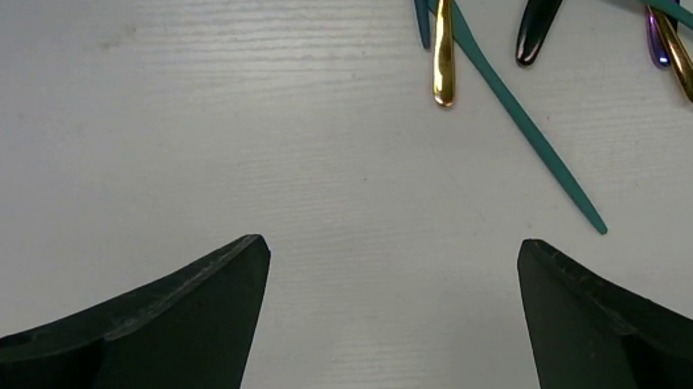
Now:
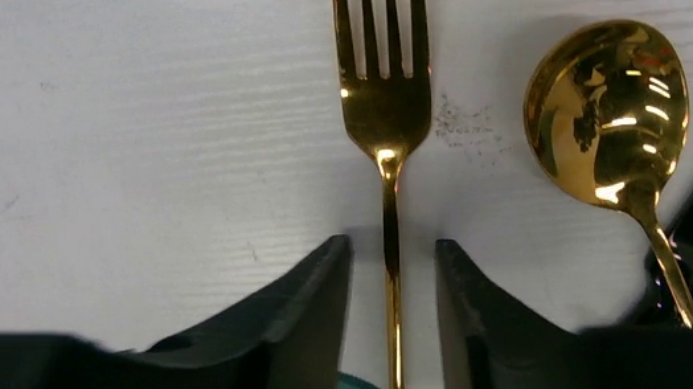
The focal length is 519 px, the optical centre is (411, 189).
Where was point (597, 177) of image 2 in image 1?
out of view
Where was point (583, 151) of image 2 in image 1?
out of view
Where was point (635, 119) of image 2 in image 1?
out of view
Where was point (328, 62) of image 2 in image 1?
out of view
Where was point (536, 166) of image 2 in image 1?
out of view
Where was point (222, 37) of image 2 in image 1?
out of view
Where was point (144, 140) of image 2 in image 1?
out of view
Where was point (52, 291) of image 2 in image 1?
out of view
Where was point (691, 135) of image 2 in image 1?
out of view
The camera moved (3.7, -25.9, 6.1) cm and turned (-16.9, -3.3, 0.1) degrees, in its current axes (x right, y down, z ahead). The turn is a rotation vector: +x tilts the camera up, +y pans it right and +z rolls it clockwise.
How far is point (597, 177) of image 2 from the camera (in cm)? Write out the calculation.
In image 1: out of view, so can't triangulate
Depth by eye ≈ 12.5 cm
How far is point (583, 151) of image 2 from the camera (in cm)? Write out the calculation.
In image 1: out of view, so can't triangulate
Depth by eye ≈ 12.0 cm
